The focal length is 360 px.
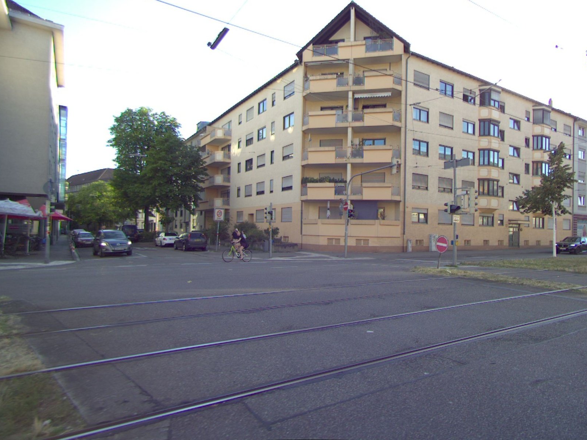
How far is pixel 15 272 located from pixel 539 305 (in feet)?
50.0

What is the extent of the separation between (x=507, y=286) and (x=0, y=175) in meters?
31.1

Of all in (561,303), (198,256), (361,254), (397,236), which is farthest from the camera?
(397,236)

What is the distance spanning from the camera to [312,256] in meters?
22.2

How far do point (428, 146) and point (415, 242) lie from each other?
806 centimetres

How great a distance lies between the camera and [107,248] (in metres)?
22.7

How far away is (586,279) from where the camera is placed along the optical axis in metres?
10.8

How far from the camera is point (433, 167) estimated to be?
3099 cm

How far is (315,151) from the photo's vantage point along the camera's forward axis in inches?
1132

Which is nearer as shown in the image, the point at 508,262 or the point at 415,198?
the point at 508,262

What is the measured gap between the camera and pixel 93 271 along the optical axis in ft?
41.7

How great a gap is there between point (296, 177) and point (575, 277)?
2279 cm

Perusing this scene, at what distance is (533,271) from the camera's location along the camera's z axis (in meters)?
12.9

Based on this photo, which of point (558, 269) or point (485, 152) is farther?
point (485, 152)

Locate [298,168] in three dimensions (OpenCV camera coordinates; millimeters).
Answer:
(458, -4093, 29817)

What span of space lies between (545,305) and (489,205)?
30577mm

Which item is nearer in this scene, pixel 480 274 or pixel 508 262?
pixel 480 274

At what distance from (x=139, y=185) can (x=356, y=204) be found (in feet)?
84.0

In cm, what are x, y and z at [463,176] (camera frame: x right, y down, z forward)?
(1586, -390, 3303)

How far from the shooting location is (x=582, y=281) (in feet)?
33.9

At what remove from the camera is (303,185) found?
29117 mm

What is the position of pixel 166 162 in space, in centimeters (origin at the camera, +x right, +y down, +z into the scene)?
(-1380, -608, 4027)

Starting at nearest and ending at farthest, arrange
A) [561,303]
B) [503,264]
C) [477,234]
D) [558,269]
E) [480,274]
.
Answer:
[561,303] < [480,274] < [558,269] < [503,264] < [477,234]
